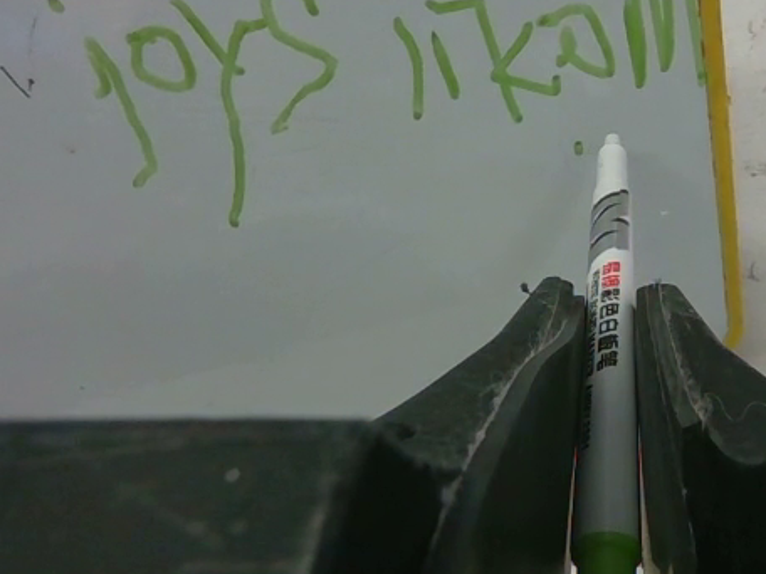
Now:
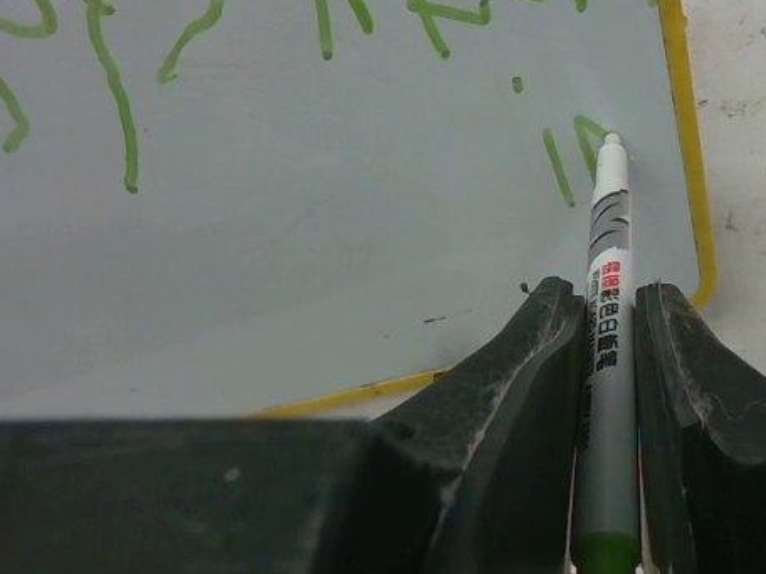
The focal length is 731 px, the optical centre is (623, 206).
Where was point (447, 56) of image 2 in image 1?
[520, 120]
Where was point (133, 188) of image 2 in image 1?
[235, 223]
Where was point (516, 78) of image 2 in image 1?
[578, 142]
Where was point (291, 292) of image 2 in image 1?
[361, 321]
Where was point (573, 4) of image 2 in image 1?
[633, 81]
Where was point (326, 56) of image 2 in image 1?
[416, 116]
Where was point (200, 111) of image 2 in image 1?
[304, 158]
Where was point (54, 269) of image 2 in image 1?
[156, 291]
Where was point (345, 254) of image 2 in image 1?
[413, 288]
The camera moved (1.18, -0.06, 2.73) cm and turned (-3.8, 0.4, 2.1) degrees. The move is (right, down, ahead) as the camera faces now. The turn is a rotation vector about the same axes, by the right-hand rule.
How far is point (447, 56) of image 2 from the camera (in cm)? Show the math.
Same point in image 1: (520, 120)
Lens distortion: small
With the camera's turn undone = (520, 120) rotated by (3.8, -0.4, -2.1) degrees = (510, 74)
Parallax in x = 510 − 447 = 63 px
Pixels from centre = 510 − 623 = -113 px
Depth = (focal length × move right − pixels from centre × move ahead) ÷ parallax = (731 × 1.18 − (-113) × 2.73) ÷ 63 = (862.58 − (-308.49)) ÷ 63 = 1171.07 ÷ 63 = 18.6 cm
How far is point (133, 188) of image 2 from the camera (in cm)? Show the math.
Same point in image 1: (235, 223)
Lens distortion: small
With the camera's turn undone = (235, 223) rotated by (3.8, -0.4, -2.1) degrees = (228, 189)
Parallax in x = 228 − 133 = 95 px
Pixels from centre = 228 − 623 = -395 px
Depth = (focal length × move right − pixels from centre × move ahead) ÷ parallax = (731 × 1.18 − (-395) × 2.73) ÷ 95 = (862.58 − (-1078.35)) ÷ 95 = 1940.93 ÷ 95 = 20.4 cm
